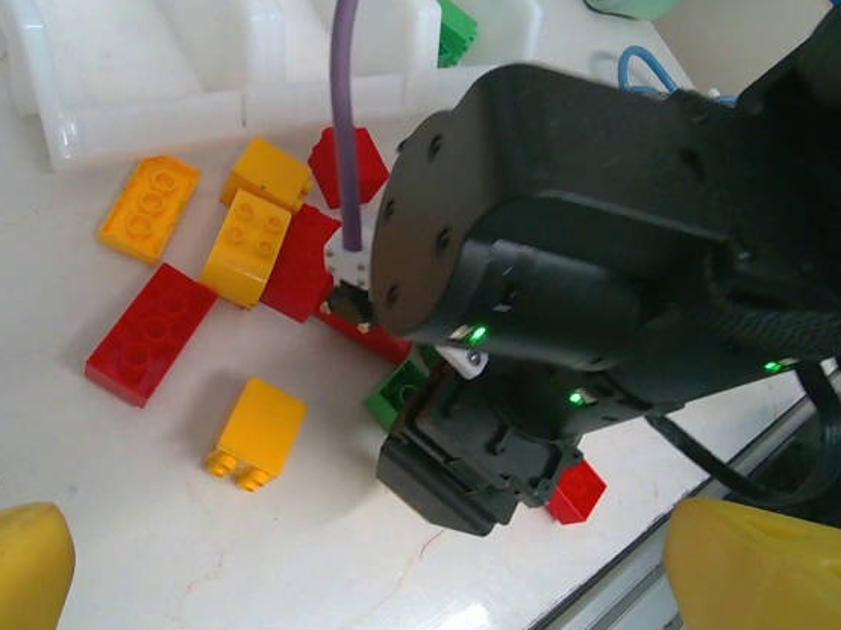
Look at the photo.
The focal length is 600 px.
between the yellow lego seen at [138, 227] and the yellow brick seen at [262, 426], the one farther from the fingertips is the yellow lego.
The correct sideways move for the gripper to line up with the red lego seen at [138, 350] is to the left.
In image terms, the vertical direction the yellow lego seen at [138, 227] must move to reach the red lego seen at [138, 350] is down.
